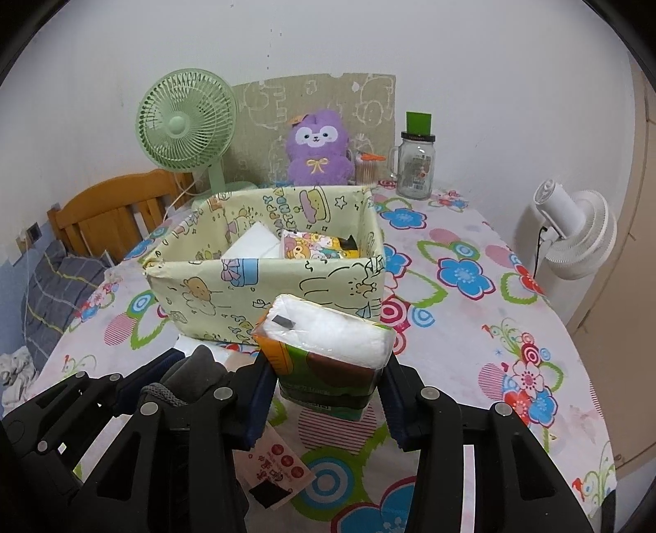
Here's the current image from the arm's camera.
front-most of the point at [153, 289], the table at [472, 340]: The point at [153, 289]
line length the table at [472, 340] to the point at [167, 404]: 25 cm
the point at [323, 441] z distance from camera: 15 cm
camera range to the point at [260, 337]: 10 cm
